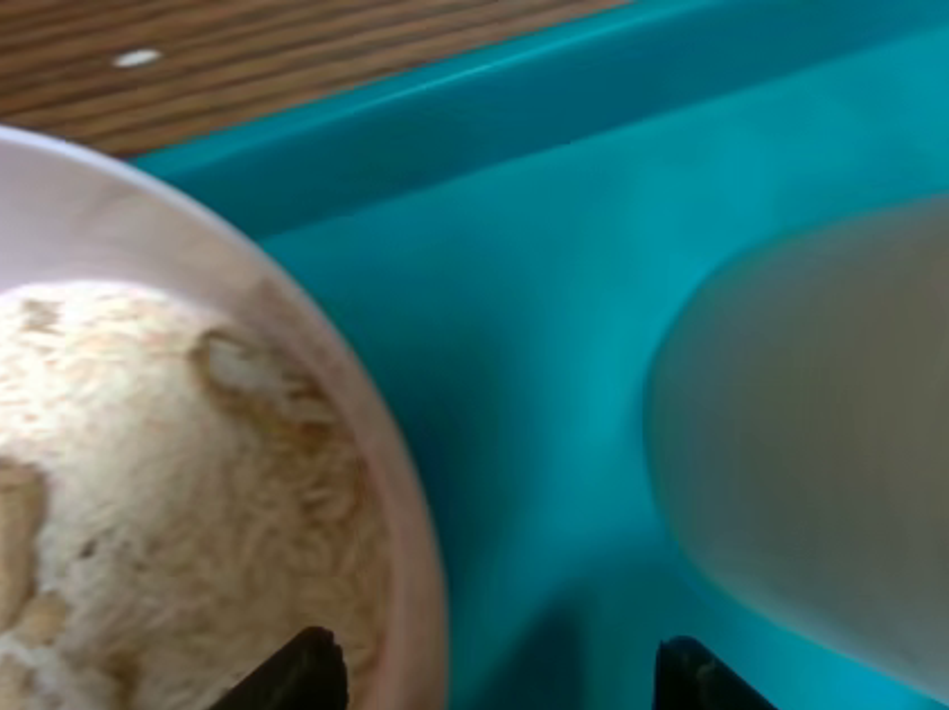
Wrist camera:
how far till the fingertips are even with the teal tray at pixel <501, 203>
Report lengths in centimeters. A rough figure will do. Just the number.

7

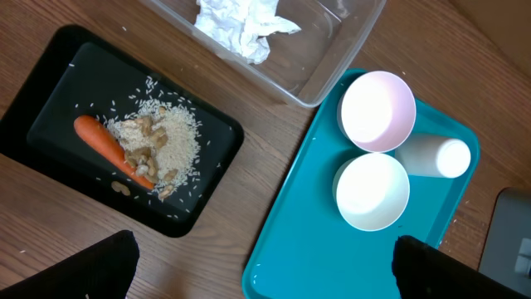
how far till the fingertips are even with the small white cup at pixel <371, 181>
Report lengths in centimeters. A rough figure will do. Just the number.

30

